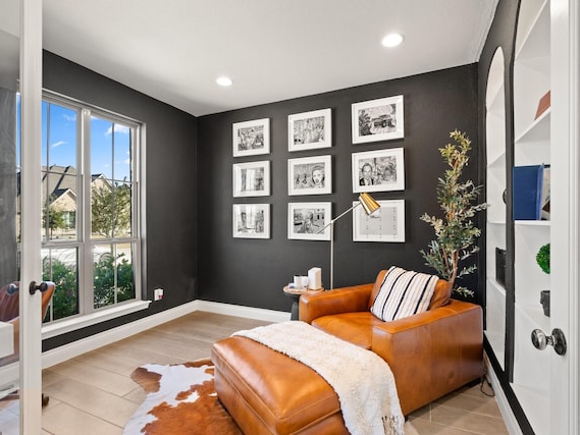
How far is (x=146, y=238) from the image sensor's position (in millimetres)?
3701

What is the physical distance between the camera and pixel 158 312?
12.6 feet

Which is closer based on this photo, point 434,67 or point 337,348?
point 337,348

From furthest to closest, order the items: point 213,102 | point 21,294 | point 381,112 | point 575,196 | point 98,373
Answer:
1. point 213,102
2. point 381,112
3. point 98,373
4. point 21,294
5. point 575,196

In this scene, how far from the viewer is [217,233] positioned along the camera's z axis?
14.1 feet

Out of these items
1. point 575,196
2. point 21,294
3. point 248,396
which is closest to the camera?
point 575,196

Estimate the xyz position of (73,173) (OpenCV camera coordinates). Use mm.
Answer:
(-2010, -409, 3068)

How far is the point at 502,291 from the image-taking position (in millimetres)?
2123

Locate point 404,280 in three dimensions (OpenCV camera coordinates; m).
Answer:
(0.88, 0.48, 2.44)

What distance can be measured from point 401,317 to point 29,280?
2.12m

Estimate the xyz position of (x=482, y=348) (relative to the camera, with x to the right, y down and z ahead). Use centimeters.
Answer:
(139, 95, 228)

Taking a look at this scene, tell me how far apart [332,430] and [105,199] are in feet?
10.0

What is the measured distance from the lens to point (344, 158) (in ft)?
11.5

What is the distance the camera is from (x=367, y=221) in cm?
334

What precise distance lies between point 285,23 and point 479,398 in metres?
2.95

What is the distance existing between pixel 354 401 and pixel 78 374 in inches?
89.6

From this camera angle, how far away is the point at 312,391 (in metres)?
1.51

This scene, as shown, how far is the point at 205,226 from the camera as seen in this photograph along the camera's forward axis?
4.40 meters

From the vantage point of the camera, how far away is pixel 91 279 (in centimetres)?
319

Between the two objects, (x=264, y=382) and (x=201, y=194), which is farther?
(x=201, y=194)

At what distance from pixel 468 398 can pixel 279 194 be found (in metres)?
2.65

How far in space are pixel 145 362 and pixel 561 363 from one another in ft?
9.63
